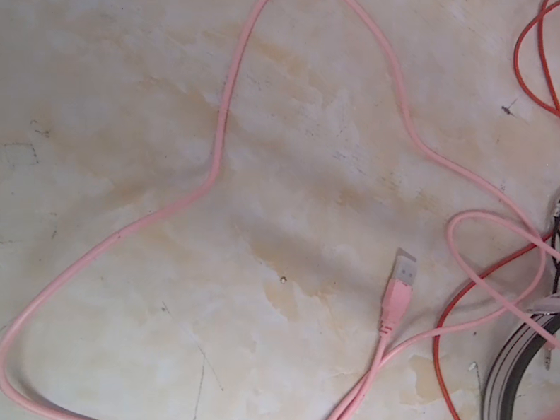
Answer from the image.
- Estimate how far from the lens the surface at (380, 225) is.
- about 0.304 m
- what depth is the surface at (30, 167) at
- about 0.271 m
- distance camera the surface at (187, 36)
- about 0.297 m
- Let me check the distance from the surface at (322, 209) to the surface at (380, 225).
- about 0.040 m
